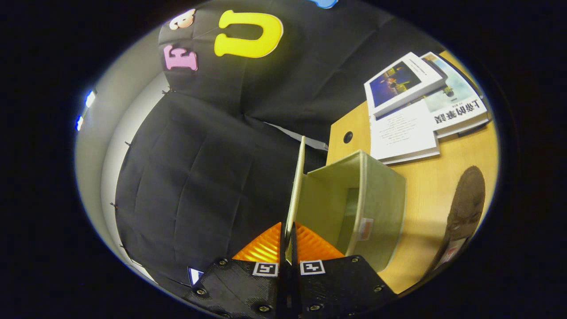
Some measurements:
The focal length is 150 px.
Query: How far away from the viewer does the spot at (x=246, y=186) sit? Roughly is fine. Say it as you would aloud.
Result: Eight hundred seventy-eight millimetres
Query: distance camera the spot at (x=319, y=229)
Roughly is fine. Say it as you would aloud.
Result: Three hundred forty-four millimetres
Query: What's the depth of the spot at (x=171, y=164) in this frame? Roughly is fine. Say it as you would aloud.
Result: Seven hundred forty-seven millimetres
